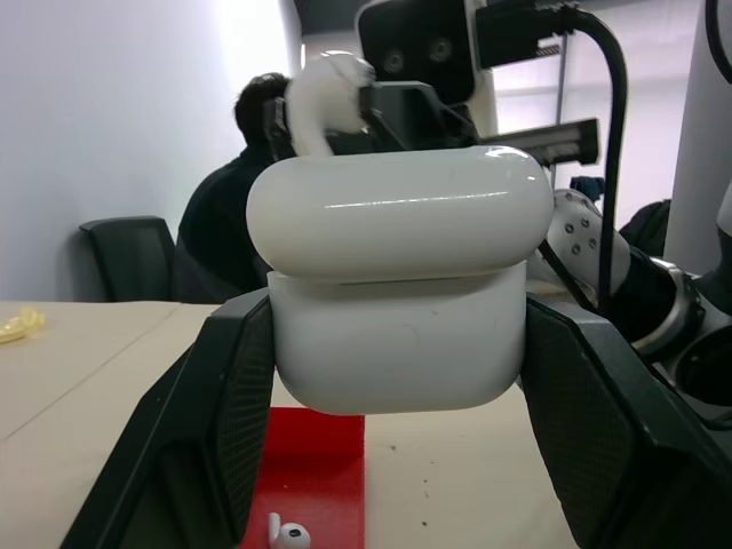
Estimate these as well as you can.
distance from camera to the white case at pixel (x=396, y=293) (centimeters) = 8.3
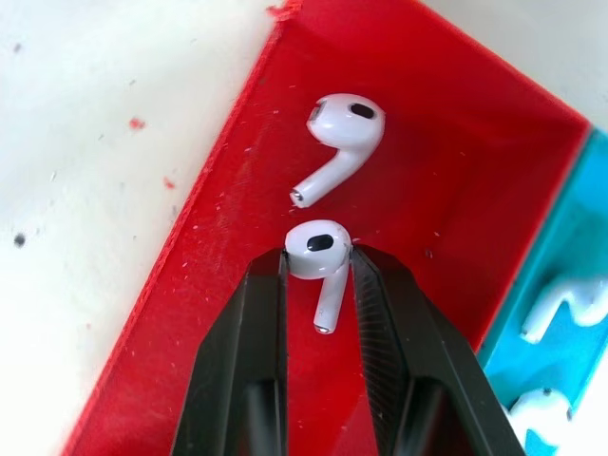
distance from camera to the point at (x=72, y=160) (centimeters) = 10.6
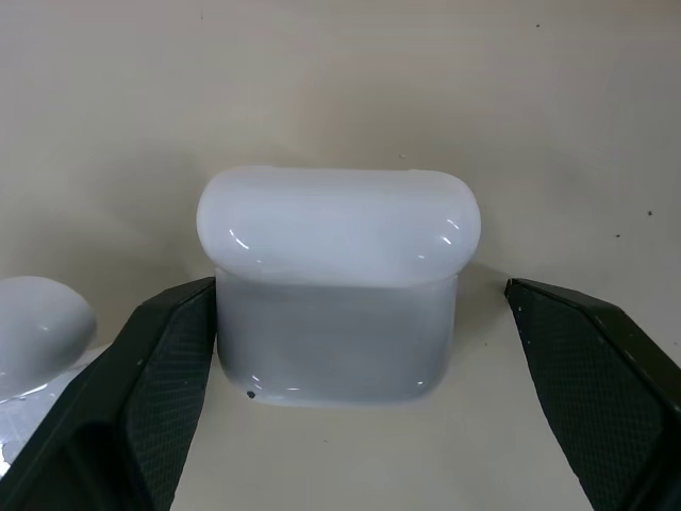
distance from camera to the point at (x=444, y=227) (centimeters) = 7.1
